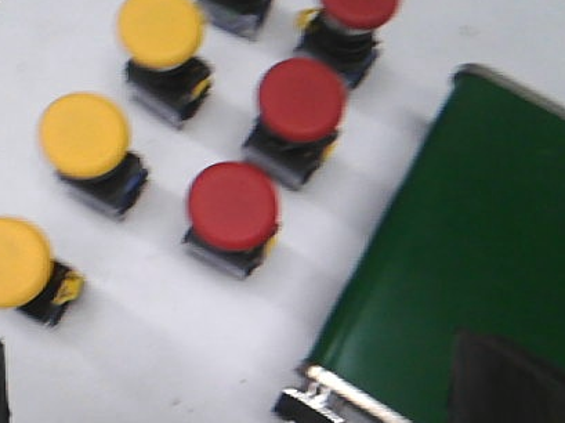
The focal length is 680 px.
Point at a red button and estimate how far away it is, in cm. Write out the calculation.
Location: (231, 201)
Endpoints: (188, 206), (276, 206)
Size in the image = 276 - 188 = 88 px
Real size ≈ 3.6 cm
Distance = focal length · real size / size in the image = 680 · 3.6 / 88 = 27.8 cm
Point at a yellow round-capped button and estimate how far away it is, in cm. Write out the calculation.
Location: (160, 22)
Endpoints: (118, 29), (203, 29)
Size in the image = 203 - 118 = 85 px
Real size ≈ 3.7 cm
Distance = focal length · real size / size in the image = 680 · 3.7 / 85 = 29.6 cm
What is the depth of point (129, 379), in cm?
32.6
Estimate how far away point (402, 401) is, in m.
0.260
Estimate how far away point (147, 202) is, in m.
0.349
